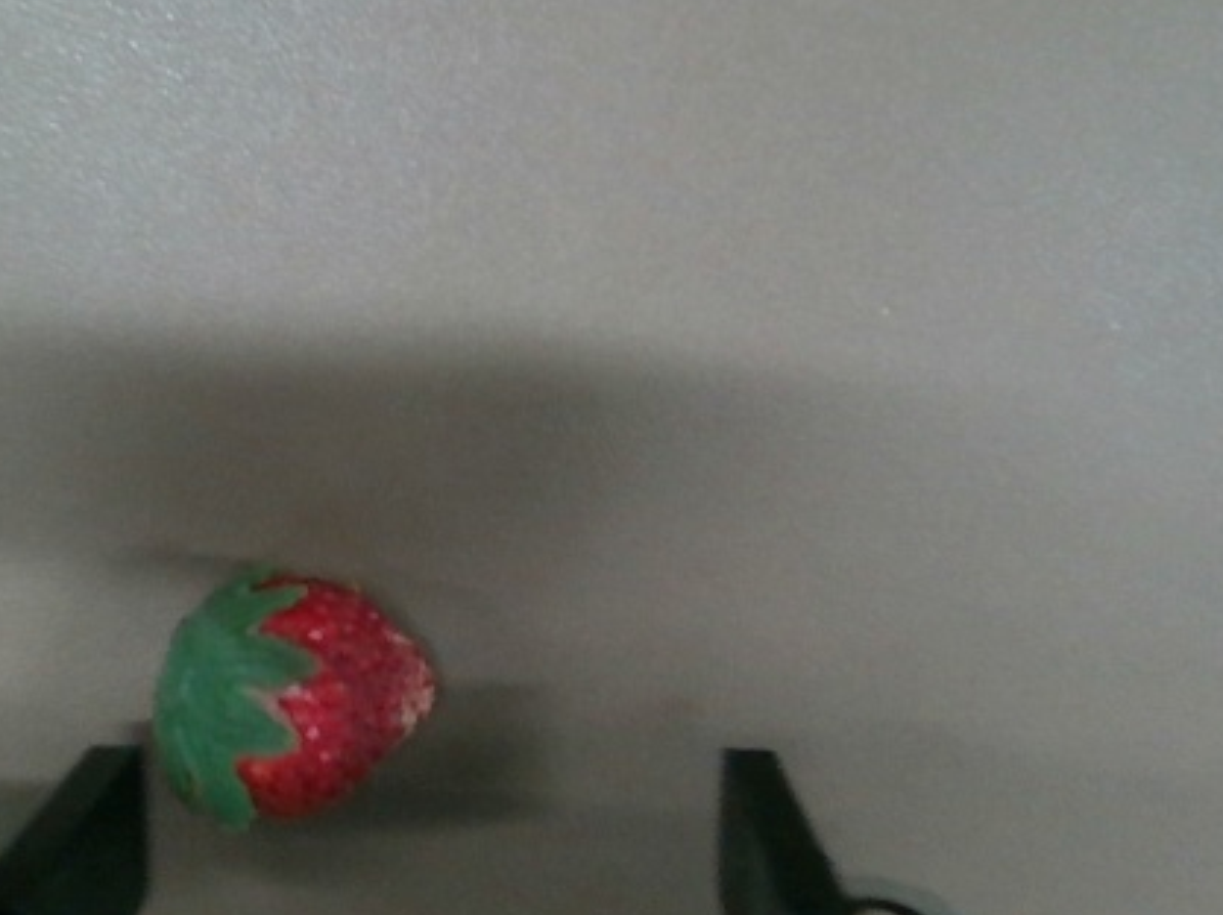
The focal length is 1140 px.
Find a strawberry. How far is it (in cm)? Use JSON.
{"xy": [291, 684], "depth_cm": 14.2}
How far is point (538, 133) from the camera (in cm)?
15.9
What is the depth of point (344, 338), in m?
0.157
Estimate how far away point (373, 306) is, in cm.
15.7
